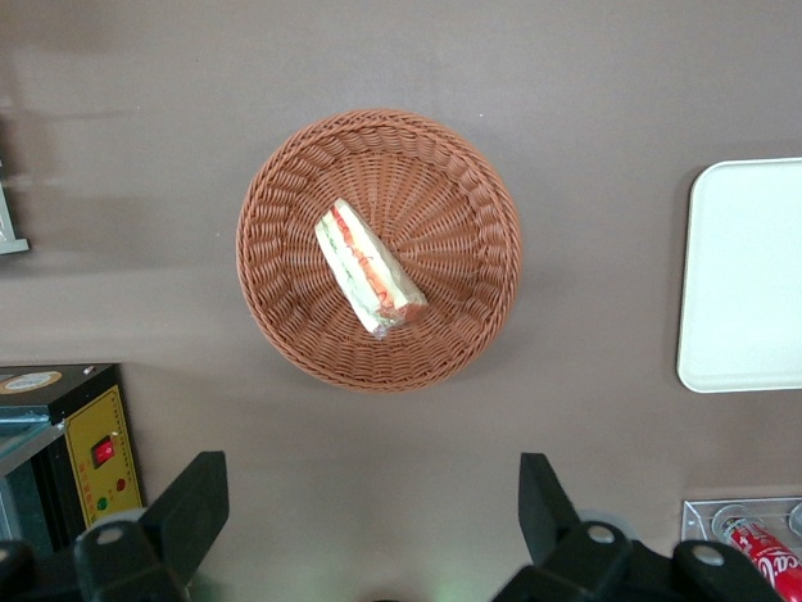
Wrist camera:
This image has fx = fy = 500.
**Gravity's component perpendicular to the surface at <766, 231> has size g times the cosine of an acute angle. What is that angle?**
0 degrees

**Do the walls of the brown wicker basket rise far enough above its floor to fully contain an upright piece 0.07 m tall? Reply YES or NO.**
NO

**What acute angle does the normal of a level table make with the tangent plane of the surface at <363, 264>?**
49 degrees

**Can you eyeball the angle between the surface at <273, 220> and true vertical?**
30 degrees

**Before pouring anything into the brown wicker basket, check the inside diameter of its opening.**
0.27 m

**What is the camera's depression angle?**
76 degrees

